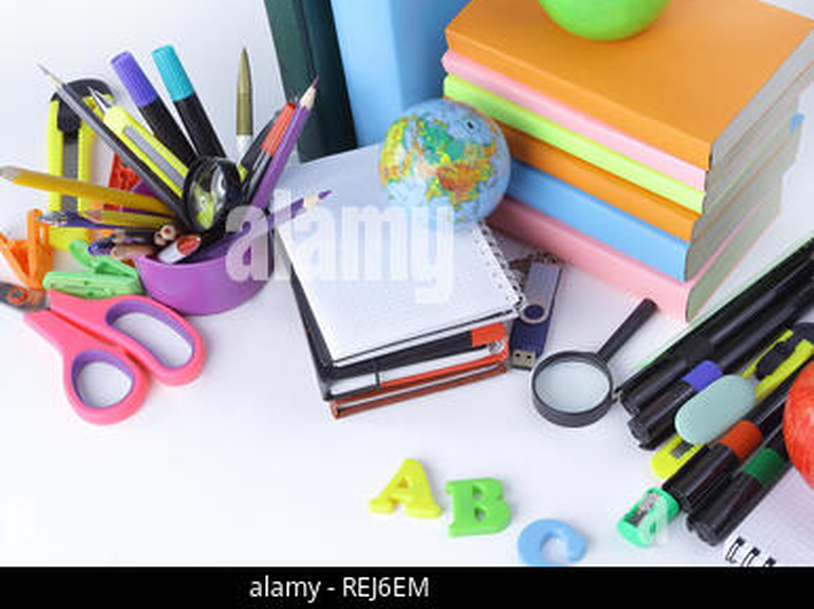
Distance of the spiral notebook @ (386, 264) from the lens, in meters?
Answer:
0.854 meters
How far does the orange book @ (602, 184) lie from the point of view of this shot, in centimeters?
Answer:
84.7 centimeters
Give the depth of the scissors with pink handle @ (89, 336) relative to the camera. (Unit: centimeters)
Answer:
87.1 centimeters
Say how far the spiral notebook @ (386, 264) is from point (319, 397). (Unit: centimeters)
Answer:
7.4 centimeters
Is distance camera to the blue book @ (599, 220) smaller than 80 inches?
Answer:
Yep
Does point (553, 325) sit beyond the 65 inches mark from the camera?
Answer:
Nope
